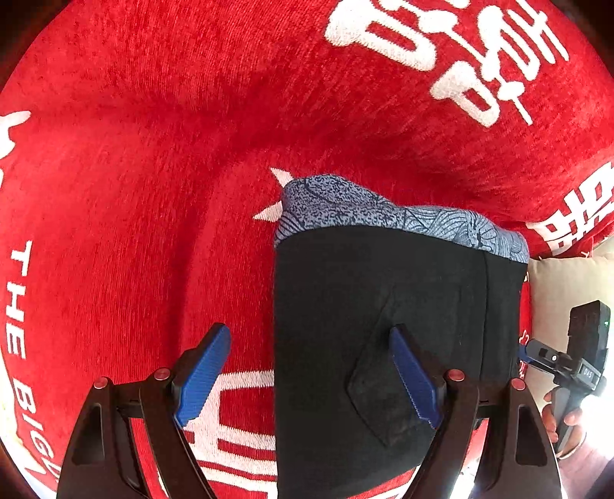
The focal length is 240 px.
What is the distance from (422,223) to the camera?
135mm

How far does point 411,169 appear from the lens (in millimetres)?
204

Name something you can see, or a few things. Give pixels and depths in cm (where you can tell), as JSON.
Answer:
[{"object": "pants", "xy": [383, 307], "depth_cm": 12.1}, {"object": "red cloth", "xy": [153, 153], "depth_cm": 15.6}, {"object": "beige cushion", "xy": [556, 280]}]

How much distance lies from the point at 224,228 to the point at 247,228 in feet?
0.066

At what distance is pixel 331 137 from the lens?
0.590ft

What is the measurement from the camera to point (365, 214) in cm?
12.3

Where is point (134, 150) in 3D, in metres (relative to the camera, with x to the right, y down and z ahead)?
(-0.153, -0.097, 0.146)

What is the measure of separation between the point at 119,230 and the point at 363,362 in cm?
19.4

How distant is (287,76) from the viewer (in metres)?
0.117

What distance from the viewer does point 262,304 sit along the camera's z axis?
176 millimetres

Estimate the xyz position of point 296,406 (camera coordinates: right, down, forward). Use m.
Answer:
(-0.008, 0.077, 0.109)

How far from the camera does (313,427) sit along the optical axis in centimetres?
10.4

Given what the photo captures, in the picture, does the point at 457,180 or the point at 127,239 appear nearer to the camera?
the point at 127,239

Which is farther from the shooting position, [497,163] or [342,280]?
[497,163]

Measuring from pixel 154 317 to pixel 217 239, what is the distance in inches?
3.22

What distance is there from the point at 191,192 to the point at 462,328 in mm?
245

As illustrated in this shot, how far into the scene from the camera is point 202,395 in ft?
0.250

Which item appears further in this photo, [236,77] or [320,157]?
[320,157]
